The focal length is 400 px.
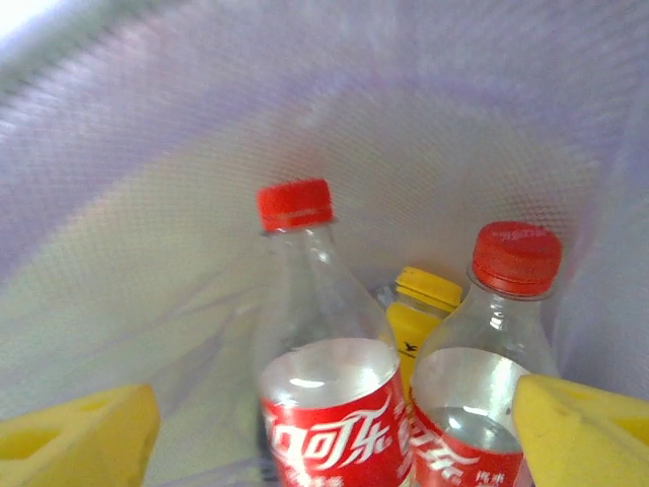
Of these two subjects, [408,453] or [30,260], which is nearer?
[30,260]

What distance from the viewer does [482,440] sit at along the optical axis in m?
0.153

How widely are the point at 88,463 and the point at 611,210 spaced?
14.0 centimetres

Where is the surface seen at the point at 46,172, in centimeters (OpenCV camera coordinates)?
(-8.4, -2.1, 11.7)

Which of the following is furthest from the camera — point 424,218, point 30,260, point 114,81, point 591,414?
point 424,218

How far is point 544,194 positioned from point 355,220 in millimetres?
87

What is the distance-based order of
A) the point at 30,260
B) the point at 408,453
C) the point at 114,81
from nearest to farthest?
the point at 114,81 → the point at 30,260 → the point at 408,453

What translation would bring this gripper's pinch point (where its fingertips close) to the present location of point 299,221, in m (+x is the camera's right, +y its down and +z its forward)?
(-0.012, -0.045, 0.058)

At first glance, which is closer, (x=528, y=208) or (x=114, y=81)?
(x=114, y=81)

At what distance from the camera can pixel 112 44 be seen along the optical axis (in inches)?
3.92

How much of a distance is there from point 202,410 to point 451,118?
214mm

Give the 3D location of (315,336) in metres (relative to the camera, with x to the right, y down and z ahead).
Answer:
(-0.005, 0.037, 0.159)

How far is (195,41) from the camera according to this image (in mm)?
103

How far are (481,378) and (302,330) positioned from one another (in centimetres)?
7.4

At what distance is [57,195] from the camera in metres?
0.123

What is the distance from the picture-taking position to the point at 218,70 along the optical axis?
0.112 meters

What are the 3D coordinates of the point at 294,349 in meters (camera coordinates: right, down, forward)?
(-0.013, 0.042, 0.157)

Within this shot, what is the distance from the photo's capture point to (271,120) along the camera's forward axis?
0.431ft

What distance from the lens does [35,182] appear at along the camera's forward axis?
116 mm

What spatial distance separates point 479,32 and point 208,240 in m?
0.132

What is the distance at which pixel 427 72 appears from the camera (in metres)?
0.108

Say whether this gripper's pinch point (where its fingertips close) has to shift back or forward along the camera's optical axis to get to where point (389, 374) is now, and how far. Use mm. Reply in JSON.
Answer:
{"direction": "forward", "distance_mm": 63}

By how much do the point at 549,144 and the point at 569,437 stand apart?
0.077m

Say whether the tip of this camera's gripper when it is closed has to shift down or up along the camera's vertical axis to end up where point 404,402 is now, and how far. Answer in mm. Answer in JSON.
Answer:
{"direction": "down", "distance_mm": 30}

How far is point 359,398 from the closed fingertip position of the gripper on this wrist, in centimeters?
5.7

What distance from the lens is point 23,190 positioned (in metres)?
0.116

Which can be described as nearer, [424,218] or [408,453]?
[408,453]
